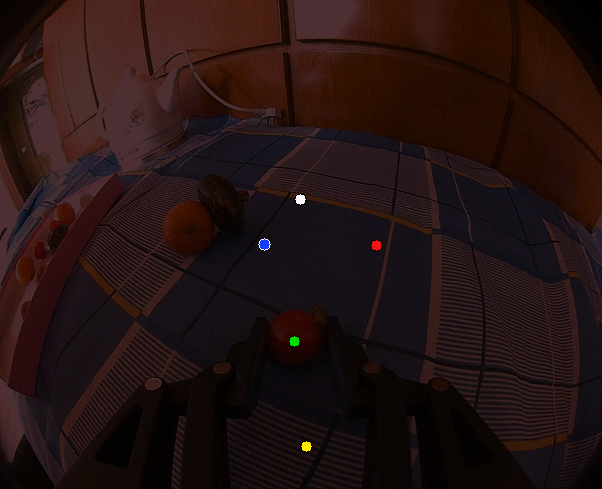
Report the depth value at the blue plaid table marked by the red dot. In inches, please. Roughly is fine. 6 inches
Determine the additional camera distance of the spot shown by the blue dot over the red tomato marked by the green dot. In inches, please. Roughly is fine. 3 inches
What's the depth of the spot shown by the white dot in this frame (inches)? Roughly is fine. 8 inches
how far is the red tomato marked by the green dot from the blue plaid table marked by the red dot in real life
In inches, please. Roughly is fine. 4 inches
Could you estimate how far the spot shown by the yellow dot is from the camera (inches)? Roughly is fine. 3 inches
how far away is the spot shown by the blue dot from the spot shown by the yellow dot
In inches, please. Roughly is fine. 5 inches
